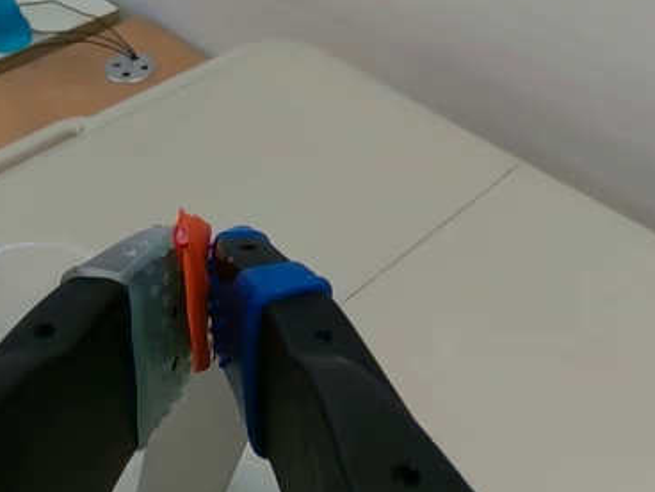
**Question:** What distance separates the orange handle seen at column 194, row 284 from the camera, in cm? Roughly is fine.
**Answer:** Its depth is about 12 cm.

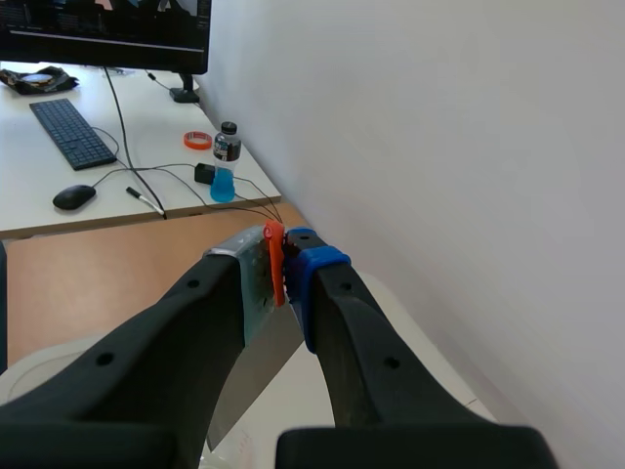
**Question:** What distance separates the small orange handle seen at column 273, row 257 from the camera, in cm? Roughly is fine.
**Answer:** Its depth is about 12 cm.

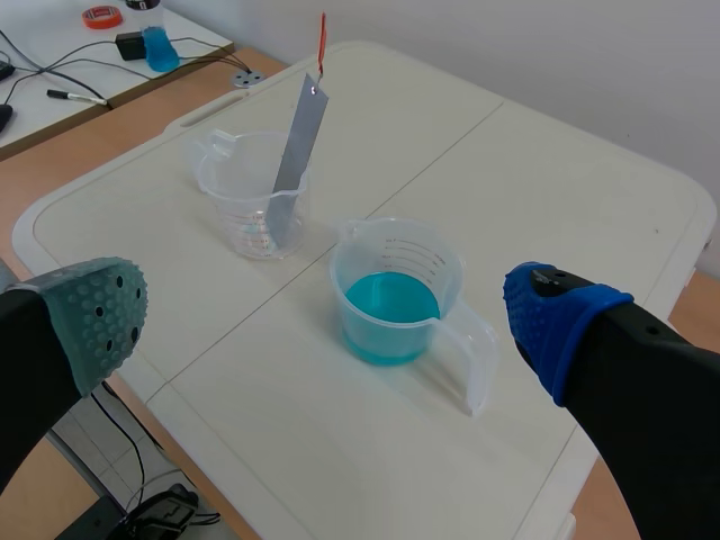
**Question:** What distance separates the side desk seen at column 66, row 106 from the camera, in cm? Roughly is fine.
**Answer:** Its depth is about 90 cm.

